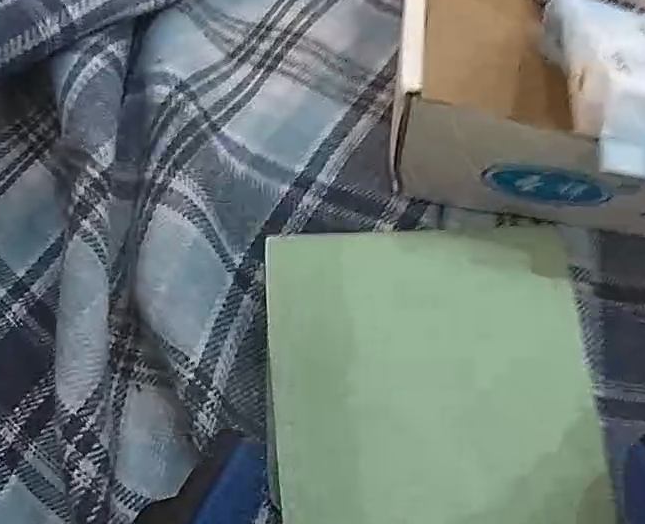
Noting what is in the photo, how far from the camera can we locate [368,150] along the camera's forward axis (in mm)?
161

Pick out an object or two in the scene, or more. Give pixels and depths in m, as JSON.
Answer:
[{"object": "cardboard box", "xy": [639, 202], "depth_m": 0.131}]

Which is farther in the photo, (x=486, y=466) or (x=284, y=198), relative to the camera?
(x=284, y=198)

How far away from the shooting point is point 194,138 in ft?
0.489

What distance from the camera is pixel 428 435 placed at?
11.9 centimetres

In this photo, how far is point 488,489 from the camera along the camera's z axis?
115 millimetres

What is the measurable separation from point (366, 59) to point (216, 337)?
0.099 m

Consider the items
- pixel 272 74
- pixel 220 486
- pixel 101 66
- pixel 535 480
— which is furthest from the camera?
pixel 272 74

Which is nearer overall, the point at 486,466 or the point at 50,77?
the point at 486,466

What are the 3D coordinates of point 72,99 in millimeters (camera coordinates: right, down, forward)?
(-63, -40, 140)

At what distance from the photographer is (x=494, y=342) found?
127 mm

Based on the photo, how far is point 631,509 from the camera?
93 millimetres

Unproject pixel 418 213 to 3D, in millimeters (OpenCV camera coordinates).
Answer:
(23, -12, 150)

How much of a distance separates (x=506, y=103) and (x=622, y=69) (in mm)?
56

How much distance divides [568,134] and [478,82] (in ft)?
0.201

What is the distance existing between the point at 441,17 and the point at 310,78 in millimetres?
47

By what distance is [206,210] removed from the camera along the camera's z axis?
141mm

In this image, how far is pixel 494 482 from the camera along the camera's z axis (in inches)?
4.53
